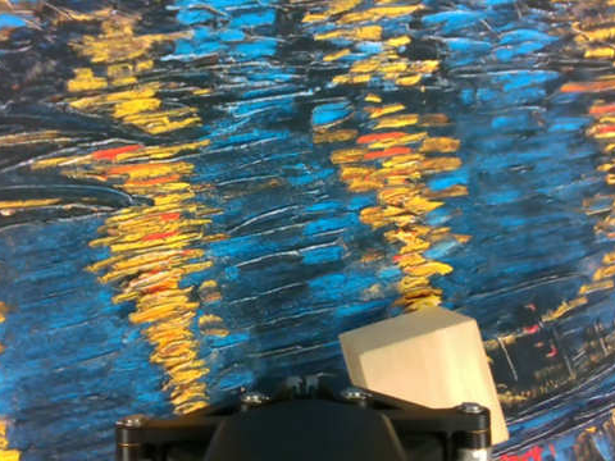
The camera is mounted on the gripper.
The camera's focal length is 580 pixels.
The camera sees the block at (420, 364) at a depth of 11 inches.
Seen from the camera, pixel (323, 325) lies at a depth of 13 inches.
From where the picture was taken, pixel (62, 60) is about 12 inches away.
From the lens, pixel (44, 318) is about 12 inches away.
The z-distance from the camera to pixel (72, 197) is 12 inches.
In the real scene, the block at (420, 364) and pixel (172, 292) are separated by 5 inches, point to point.
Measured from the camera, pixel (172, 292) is 13 inches away.
